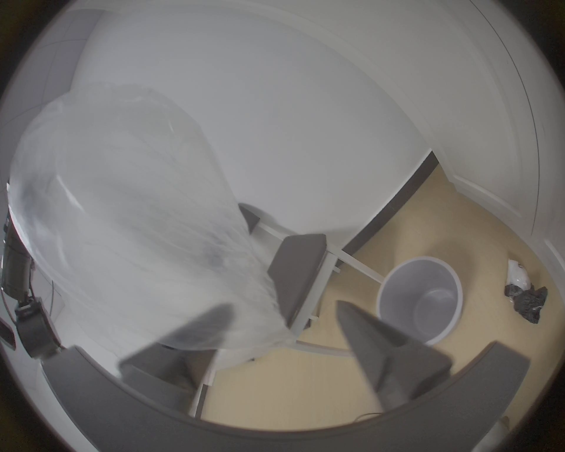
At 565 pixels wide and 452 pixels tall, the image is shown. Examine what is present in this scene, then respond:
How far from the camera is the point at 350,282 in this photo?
787mm

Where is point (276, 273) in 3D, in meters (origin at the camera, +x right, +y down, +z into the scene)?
(-0.024, 0.192, 0.615)

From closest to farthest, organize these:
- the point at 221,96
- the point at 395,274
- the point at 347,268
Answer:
the point at 395,274 → the point at 221,96 → the point at 347,268

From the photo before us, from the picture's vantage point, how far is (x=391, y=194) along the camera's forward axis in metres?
0.671

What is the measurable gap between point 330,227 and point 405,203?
1.449ft

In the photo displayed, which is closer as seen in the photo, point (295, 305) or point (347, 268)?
point (295, 305)

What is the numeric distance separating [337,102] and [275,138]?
0.300 metres

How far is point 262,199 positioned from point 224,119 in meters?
0.410

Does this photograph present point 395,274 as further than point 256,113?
No

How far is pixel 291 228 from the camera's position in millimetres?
826

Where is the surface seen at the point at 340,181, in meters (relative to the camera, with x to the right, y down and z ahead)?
(0.272, -0.210, 0.666)

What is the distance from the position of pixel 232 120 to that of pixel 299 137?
0.298 metres

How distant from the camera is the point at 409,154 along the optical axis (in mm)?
552

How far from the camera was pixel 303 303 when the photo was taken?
414 millimetres

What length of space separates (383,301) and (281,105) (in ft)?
2.548

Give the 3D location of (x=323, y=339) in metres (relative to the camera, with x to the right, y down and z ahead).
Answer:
(0.231, 0.621, 0.707)

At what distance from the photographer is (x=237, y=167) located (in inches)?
26.18

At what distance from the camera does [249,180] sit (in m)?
0.697

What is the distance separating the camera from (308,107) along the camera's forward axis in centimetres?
50.7

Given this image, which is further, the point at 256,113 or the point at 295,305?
the point at 256,113

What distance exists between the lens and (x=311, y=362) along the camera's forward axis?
26.18 inches

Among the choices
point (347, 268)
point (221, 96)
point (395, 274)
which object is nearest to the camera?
point (395, 274)

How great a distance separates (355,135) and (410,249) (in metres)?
0.554
